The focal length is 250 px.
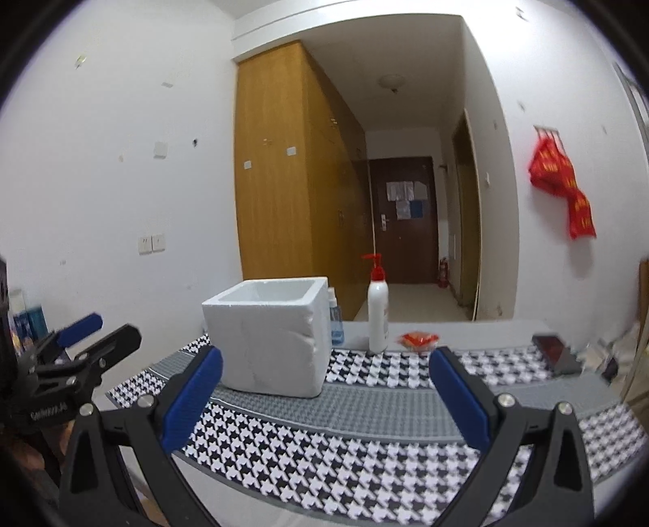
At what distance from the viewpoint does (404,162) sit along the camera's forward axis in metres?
3.502

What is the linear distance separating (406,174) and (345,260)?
2160 mm

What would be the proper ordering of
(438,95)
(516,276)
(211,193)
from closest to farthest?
(516,276), (211,193), (438,95)

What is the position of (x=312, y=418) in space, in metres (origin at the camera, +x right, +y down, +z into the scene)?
(-0.018, 0.202, 0.311)

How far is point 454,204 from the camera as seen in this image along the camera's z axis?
283.4 centimetres

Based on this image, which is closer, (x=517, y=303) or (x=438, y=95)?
(x=517, y=303)

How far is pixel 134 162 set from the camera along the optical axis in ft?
2.907

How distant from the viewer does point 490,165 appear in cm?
135.1

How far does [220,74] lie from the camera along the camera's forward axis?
4.260 feet

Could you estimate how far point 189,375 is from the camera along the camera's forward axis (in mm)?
81

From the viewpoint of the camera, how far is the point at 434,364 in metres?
0.101

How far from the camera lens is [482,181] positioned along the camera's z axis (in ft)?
5.248

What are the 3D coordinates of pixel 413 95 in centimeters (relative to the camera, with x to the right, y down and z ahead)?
(105.3, -216.1, 225.6)

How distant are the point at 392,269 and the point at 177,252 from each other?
3.327 meters

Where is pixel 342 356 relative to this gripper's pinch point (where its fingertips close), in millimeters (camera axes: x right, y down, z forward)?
(34, 128, 356)

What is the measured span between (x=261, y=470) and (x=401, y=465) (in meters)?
0.161

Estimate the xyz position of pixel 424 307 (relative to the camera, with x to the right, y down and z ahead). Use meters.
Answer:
(1.190, 0.374, 2.798)

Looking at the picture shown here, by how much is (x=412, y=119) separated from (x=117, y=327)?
407.7 centimetres

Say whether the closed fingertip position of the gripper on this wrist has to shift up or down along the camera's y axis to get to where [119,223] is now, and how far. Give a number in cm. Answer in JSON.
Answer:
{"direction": "up", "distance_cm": 28.3}

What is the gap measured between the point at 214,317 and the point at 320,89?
2.136 m

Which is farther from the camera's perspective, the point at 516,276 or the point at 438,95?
the point at 438,95

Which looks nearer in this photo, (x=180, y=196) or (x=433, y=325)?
(x=433, y=325)

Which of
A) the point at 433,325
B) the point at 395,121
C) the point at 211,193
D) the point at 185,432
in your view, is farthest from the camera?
the point at 395,121

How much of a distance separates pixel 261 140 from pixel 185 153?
1.849 ft

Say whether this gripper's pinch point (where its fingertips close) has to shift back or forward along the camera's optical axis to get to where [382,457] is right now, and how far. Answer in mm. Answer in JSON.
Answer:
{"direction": "forward", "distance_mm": 98}

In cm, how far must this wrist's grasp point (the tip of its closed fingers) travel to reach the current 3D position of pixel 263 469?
22.2

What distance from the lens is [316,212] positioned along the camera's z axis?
5.453 ft
